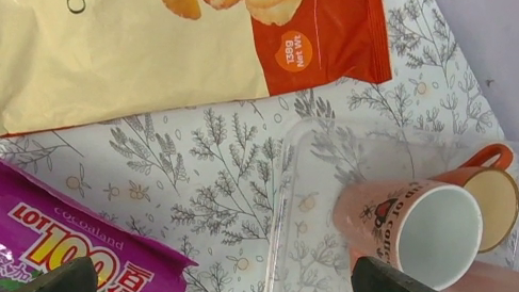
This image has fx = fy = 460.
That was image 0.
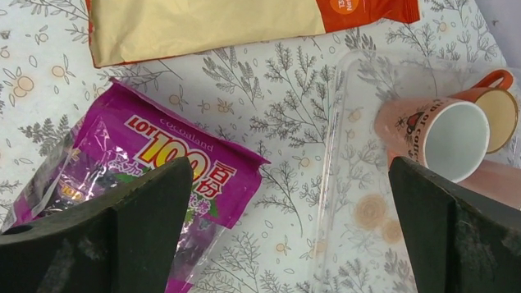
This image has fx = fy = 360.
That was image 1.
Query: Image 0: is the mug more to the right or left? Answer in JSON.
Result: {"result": "right"}
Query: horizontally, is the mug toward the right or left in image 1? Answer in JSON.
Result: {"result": "right"}
